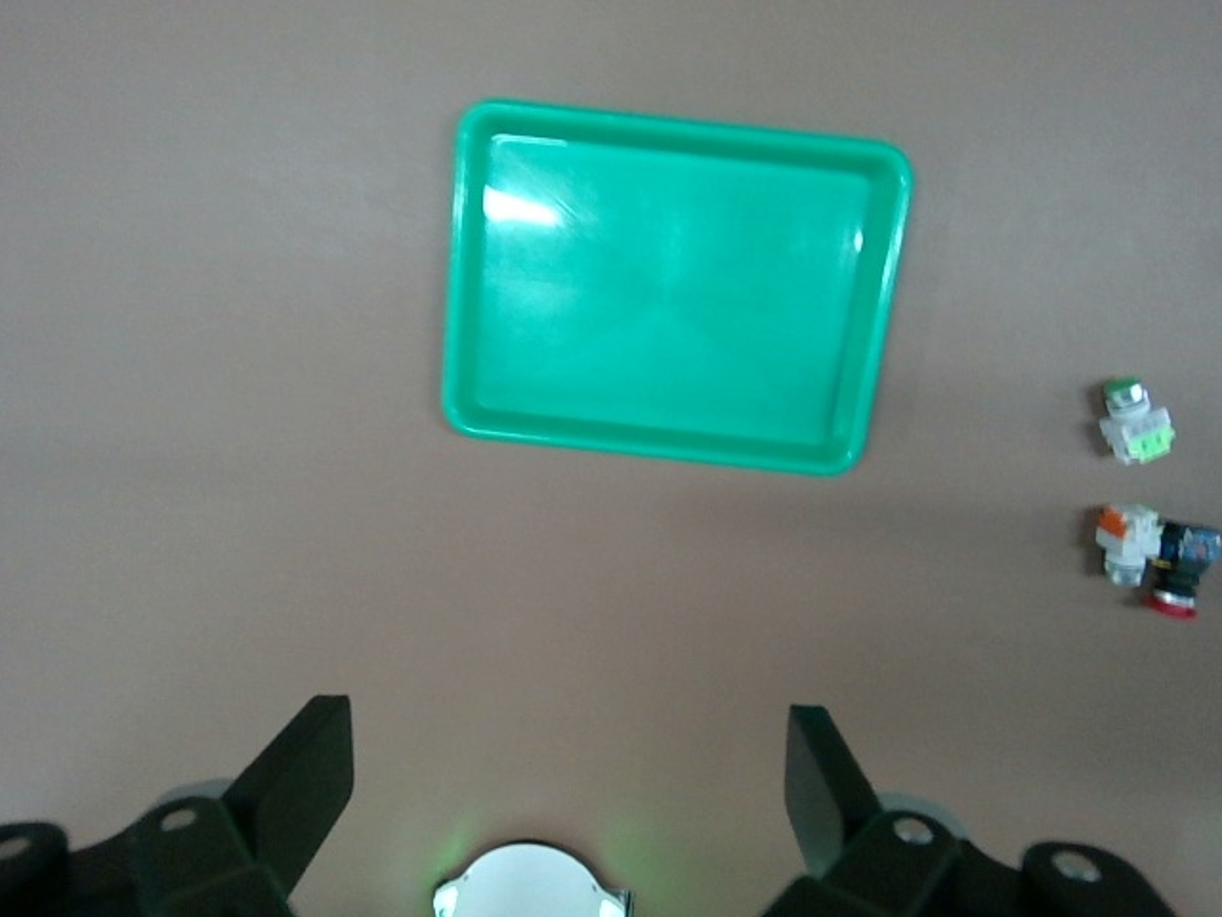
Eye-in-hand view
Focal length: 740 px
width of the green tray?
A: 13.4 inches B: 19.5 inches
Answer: A
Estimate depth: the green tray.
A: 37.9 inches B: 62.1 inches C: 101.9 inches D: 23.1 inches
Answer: D
